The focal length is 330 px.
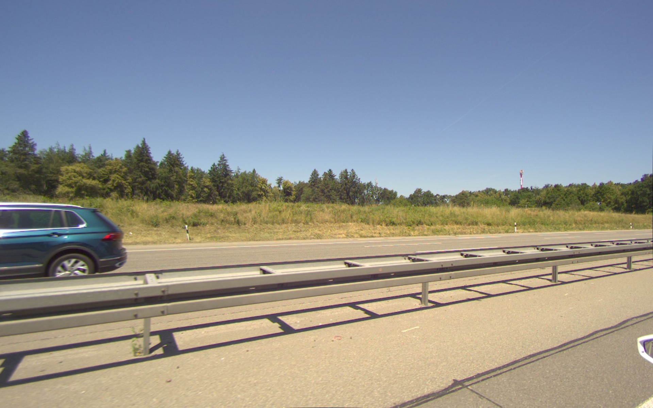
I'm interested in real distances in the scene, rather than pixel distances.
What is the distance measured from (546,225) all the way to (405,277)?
49.5 meters

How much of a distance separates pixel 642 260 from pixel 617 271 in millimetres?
3280

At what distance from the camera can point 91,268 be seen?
6.77 metres

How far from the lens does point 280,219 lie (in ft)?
86.1

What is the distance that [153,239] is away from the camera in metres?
7.28

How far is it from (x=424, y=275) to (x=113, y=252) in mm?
6132

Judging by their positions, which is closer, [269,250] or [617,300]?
[617,300]

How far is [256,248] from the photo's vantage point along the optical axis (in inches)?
589

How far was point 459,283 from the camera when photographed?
6851mm

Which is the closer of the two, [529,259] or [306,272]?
[306,272]

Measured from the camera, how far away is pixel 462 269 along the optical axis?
211 inches

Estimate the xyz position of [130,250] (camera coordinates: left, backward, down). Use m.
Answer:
(4.17, -7.02, 0.90)

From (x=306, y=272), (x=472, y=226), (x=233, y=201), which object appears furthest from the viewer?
(x=472, y=226)

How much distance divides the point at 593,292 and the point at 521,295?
146cm

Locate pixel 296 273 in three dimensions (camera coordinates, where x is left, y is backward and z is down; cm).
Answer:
(38, -386, 74)

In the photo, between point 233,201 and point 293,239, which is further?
point 233,201

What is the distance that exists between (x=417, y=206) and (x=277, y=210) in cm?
1686

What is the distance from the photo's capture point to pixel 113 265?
6.86m

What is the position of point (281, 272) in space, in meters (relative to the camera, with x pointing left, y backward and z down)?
(0.54, -3.76, 0.71)

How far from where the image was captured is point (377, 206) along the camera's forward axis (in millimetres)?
33941

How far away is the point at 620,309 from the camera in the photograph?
5091 millimetres

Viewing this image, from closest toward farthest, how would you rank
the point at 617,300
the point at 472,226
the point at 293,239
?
the point at 617,300 → the point at 293,239 → the point at 472,226

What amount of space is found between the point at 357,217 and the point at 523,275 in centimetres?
2261
